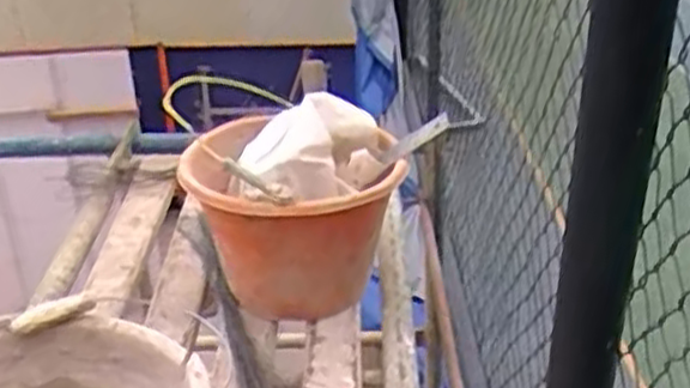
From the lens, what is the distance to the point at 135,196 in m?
1.421

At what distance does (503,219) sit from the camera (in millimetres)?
1917

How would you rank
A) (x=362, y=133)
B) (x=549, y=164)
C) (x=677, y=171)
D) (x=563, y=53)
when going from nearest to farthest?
(x=677, y=171), (x=362, y=133), (x=563, y=53), (x=549, y=164)

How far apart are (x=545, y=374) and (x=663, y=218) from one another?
0.679m

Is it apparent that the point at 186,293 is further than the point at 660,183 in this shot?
Yes

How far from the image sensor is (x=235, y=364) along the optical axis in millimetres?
1054

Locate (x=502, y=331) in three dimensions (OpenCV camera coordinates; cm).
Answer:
(34.4, 30.0, 189.3)

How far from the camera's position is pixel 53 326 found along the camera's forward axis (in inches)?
31.59

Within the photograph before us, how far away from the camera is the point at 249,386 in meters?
1.020

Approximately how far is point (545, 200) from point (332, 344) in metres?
0.605

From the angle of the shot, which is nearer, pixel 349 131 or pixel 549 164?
pixel 349 131

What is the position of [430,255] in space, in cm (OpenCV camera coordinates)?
(17.3, 12.4, 174.4)

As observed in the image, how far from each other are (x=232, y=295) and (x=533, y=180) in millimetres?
714

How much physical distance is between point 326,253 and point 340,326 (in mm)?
95

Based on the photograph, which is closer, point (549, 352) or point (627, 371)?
point (627, 371)

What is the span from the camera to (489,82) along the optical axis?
1.966 meters

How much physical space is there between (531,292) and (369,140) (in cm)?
65.8

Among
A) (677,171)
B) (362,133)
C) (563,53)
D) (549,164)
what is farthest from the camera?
(549,164)

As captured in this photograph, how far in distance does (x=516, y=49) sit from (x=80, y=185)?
2.757 feet

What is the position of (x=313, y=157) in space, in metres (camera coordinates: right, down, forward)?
(-0.040, -0.046, 1.101)

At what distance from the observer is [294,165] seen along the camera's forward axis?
3.422 feet

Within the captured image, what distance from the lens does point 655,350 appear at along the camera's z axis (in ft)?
3.255

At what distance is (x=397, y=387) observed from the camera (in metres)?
1.022
